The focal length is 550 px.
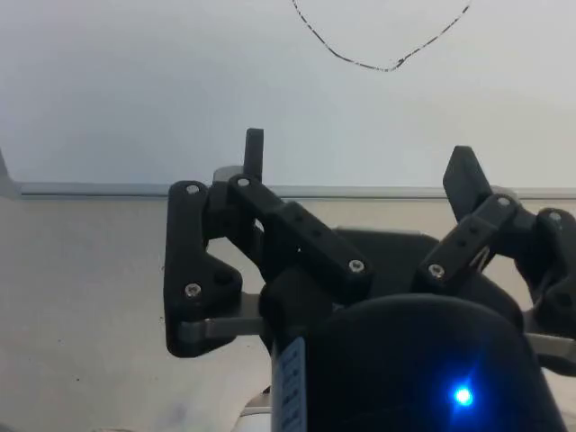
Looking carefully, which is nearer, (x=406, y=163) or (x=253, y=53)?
(x=253, y=53)

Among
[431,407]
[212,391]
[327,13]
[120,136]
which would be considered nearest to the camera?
[431,407]

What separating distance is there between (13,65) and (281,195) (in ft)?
0.731

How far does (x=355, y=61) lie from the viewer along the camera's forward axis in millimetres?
398

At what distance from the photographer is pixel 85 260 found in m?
0.518

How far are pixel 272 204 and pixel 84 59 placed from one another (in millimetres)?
288

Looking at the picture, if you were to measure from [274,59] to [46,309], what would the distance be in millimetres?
352

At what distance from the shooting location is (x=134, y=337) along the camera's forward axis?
59.2 centimetres

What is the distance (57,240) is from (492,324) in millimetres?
462

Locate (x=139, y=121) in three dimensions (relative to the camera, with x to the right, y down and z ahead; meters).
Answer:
(-0.114, -0.080, 0.420)

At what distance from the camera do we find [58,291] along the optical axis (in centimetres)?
54.3

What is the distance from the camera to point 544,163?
467mm

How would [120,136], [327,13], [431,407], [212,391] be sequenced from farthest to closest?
[212,391]
[120,136]
[327,13]
[431,407]

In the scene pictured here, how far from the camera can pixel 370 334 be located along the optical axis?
0.362 ft

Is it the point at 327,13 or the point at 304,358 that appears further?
the point at 327,13

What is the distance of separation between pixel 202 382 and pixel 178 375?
0.100ft

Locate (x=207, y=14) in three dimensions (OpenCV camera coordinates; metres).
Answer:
(-0.055, -0.142, 0.370)

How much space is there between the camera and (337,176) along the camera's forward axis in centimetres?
46.5

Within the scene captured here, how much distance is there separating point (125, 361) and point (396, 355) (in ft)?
1.848

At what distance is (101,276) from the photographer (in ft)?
1.747

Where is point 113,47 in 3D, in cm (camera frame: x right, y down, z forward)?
(-12.1, -12.3, 38.1)

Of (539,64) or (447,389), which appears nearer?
(447,389)

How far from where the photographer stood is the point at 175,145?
1.428ft
